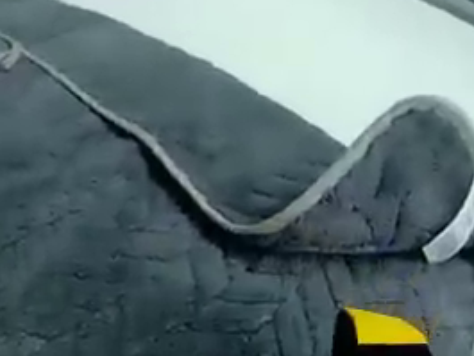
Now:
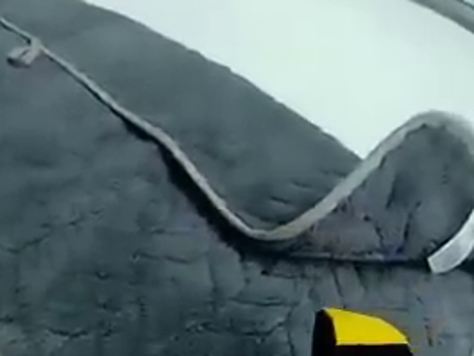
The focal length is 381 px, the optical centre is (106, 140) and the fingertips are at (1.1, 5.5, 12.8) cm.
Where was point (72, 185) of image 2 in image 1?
[50, 186]
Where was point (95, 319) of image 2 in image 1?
[73, 320]
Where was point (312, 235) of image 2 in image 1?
[297, 228]
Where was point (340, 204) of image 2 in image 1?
[325, 195]
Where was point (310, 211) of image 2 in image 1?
[293, 204]
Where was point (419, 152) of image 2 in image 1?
[406, 137]
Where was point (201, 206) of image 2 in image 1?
[181, 202]
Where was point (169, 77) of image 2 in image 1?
[149, 75]
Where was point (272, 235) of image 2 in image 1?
[255, 229]
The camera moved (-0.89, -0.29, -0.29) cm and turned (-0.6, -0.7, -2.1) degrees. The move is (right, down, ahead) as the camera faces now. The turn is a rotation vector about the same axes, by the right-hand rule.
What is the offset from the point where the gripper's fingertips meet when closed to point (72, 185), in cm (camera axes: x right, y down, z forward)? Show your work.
In image 1: (50, 186)
Lens distortion: small
Without the rotation = (50, 186) rotated by (0.6, 0.7, 2.1) degrees = (53, 180)
Disparity in x = 53 - 72 = -19 px
Pixels from centre = 53 - 106 = -53 px
Depth = (focal length · move right - pixels from centre · move ahead) / disparity = (381 · (-0.89) - (-53) · (-0.29)) / (-19) = (-339.09 - 15.37) / (-19) = -354.46 / (-19) = 18.7 cm
Right of the camera = (x - centre x) · depth / focal length = (72 - 106) · 18.7 / 381 = -1.7 cm
Down from the camera = (y - centre y) · depth / focal length = (185 - 140) · 18.7 / 381 = 2.2 cm
Offset = (right, down, depth) - fingertips = (-1.7, 2.2, 18.7) - (1.1, 5.5, 12.8) = (-2.8, -3.3, 5.9) cm
Between the fingers? no
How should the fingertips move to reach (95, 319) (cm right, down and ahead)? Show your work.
In image 1: (73, 320)
Lens distortion: too large to triangulate
Depth ≈ 13.3 cm
Right of the camera ≈ -0.4 cm
Down from the camera ≈ 6.8 cm
Offset = (right, down, depth) - fingertips = (-0.4, 6.8, 13.3) - (1.1, 5.5, 12.8) = (-1.5, 1.3, 0.5) cm
Between the fingers? maybe
